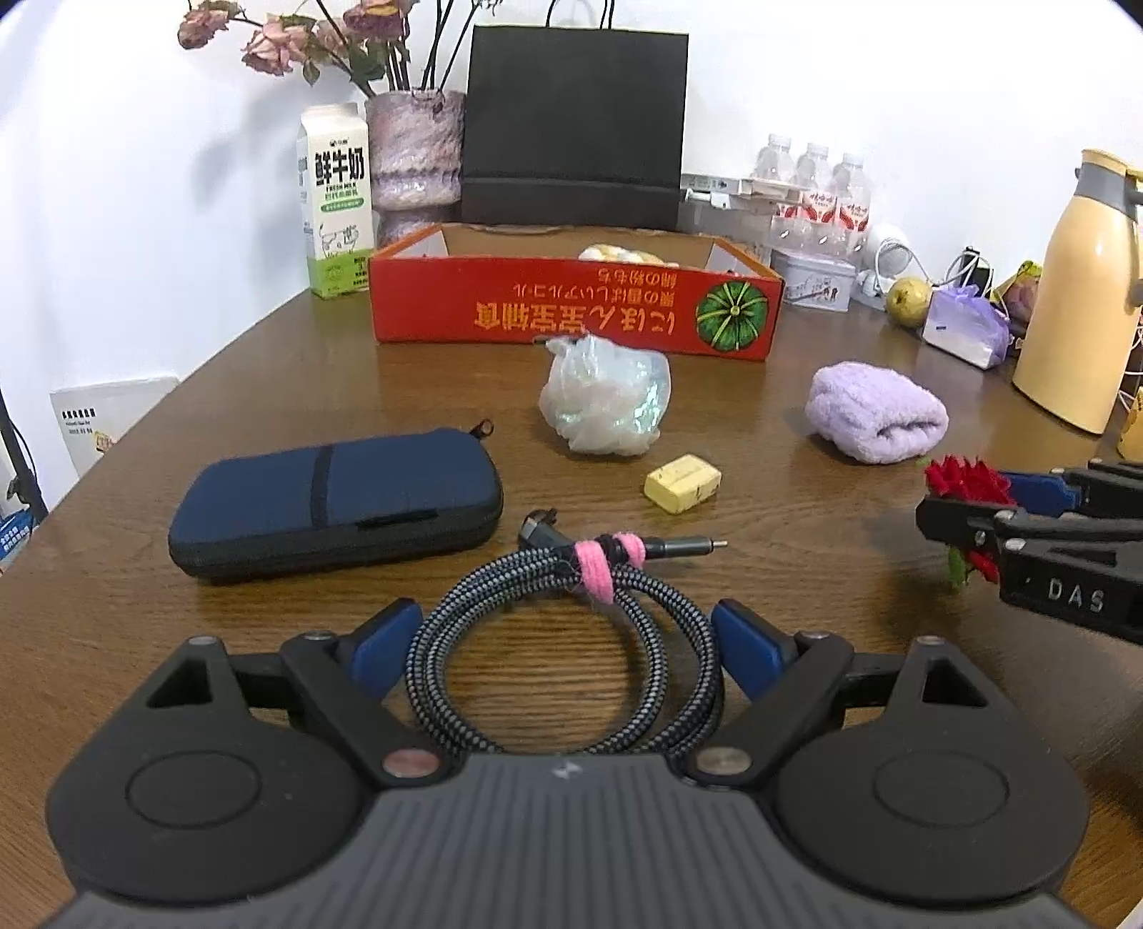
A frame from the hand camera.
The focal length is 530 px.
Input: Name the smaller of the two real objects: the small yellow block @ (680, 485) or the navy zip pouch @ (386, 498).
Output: The small yellow block
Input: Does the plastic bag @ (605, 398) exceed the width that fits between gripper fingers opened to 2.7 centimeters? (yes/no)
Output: Yes
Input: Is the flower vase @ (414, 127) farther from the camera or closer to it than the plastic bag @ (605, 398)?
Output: Farther
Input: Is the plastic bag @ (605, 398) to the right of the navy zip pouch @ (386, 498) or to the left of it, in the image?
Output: Right
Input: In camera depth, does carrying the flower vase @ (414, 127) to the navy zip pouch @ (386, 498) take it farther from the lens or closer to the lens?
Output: Closer
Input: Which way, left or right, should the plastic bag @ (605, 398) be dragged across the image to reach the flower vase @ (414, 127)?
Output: Left
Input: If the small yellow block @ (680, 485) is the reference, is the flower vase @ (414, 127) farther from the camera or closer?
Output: Farther
